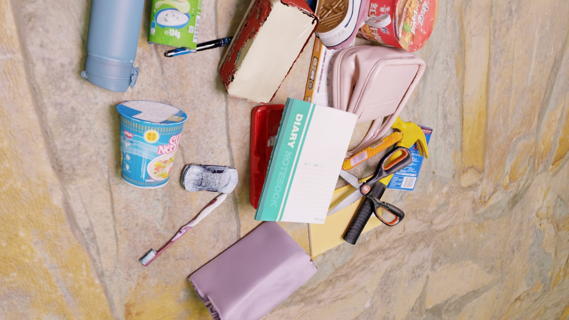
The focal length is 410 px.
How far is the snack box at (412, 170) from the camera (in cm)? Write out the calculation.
Endpoints: (431, 128), (399, 189)
Physical span: about 16.3 cm
Apparent span = sqrt((431 - 399)^2 + (189 - 128)^2) = 69 px
Distance from the camera = focal length * physical span / apparent span = 410 * 16.3 / 69 = 96.9 cm
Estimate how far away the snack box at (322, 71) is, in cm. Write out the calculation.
Endpoints: (318, 38), (308, 102)
Physical span: about 12.1 cm
Apparent span = sqrt((318 - 308)^2 + (102 - 38)^2) = 65 px
Distance from the camera = focal length * physical span / apparent span = 410 * 12.1 / 65 = 76.3 cm
